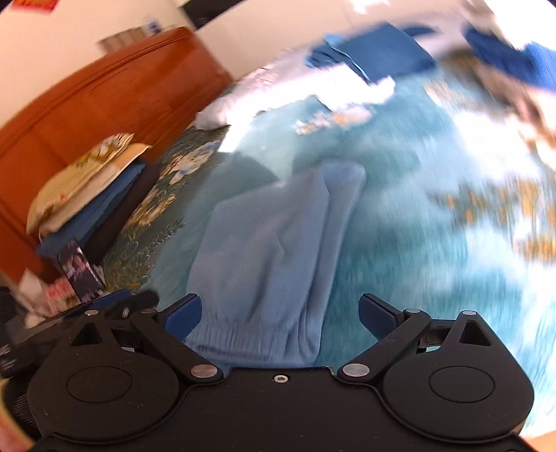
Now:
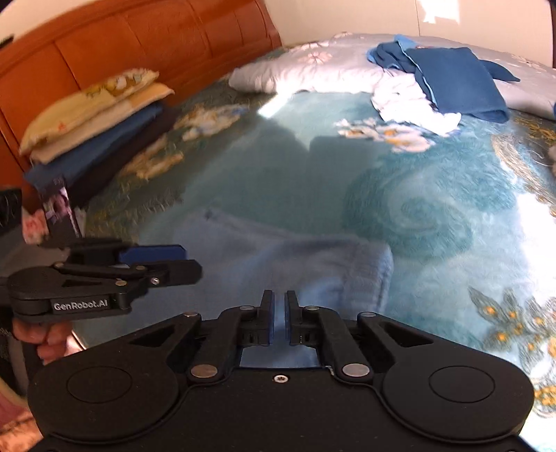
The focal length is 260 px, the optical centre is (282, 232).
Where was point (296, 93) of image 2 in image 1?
[255, 116]
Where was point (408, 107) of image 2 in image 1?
[347, 90]
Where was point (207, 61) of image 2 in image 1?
[171, 114]
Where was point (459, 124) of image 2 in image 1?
[395, 88]
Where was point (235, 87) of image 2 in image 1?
[202, 127]
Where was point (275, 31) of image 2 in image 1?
[222, 69]
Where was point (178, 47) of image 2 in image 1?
[141, 109]
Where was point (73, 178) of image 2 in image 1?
[82, 239]
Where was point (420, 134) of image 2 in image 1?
[364, 110]
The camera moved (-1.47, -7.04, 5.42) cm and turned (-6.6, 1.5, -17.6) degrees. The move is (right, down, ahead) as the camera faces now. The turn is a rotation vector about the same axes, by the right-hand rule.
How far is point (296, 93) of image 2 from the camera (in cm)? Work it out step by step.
Match in image 1: (255, 116)
Lens distortion: too large to triangulate
Estimated depth ≈ 64.5 cm
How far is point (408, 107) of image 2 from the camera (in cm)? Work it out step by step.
Match in image 1: (347, 90)
Lens distortion: too large to triangulate
Estimated depth ≈ 40.7 cm
